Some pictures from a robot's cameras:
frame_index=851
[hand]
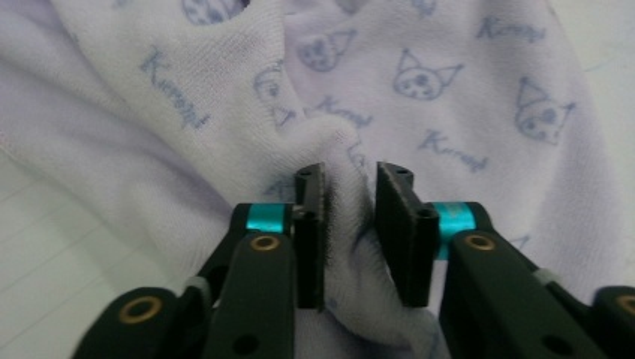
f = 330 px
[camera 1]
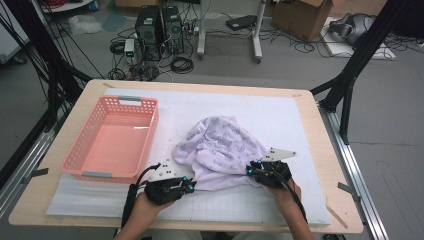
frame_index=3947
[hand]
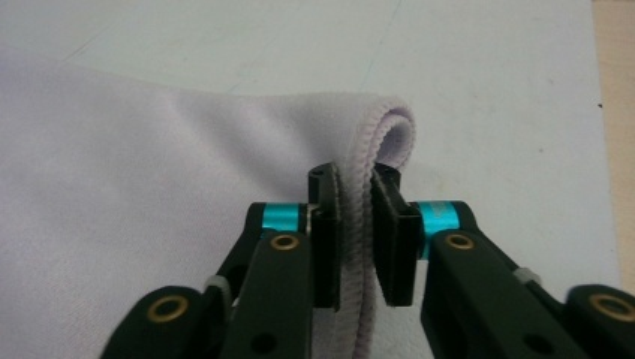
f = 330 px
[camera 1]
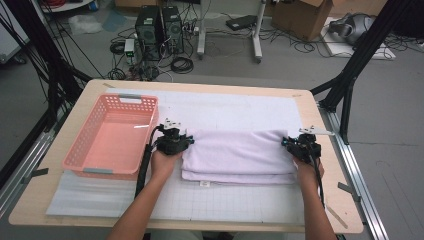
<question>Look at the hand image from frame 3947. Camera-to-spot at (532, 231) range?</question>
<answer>The spot at (532, 231) sits about 0.13 meters away.</answer>
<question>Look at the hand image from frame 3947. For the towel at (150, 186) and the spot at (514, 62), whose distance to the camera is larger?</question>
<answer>That's the spot at (514, 62).</answer>
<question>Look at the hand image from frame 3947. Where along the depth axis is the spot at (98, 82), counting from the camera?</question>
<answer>Estimated at 0.21 meters.</answer>
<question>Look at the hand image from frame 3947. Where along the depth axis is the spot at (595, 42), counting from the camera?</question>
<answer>About 0.20 meters.</answer>
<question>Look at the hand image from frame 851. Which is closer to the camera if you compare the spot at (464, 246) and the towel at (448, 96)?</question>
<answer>That's the spot at (464, 246).</answer>
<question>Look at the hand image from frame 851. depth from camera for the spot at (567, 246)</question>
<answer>It's roughly 0.12 meters from the lens.</answer>
